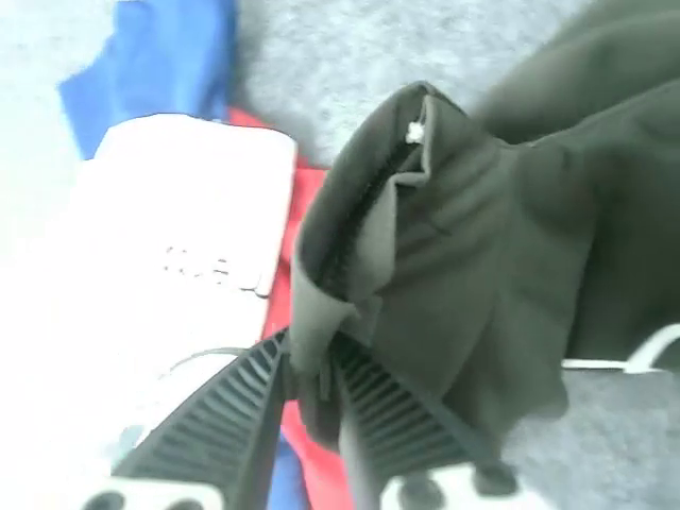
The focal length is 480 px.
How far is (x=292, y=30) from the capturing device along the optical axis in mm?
263

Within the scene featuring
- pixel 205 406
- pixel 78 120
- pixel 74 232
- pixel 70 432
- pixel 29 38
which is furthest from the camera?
pixel 29 38

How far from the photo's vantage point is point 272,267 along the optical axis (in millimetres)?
218

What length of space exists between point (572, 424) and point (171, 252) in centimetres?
19.1

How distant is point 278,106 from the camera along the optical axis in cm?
26.2

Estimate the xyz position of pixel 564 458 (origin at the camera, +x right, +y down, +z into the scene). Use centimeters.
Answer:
(8.8, 7.9, 18.8)

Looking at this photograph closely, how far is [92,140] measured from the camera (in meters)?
0.31

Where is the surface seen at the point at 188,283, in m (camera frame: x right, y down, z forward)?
(-0.070, 0.013, 0.225)

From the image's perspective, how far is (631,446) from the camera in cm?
17.9

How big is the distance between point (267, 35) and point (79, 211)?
0.14 m

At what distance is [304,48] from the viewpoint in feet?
0.85

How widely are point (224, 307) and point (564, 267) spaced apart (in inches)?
5.50

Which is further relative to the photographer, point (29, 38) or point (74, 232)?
point (29, 38)

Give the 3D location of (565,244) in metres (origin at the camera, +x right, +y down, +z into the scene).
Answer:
(0.081, -0.004, 0.171)

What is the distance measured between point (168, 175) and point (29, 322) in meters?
0.18

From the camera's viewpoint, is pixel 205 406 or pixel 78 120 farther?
pixel 78 120

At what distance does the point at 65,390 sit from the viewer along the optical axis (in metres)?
0.24

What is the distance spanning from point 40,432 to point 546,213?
264 millimetres

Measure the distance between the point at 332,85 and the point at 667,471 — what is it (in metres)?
0.22

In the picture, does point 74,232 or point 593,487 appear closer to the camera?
point 593,487

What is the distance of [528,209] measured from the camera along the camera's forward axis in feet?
0.56

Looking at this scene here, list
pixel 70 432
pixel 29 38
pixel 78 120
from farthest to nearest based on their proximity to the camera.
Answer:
pixel 29 38
pixel 78 120
pixel 70 432

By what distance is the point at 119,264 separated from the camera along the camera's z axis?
244 mm
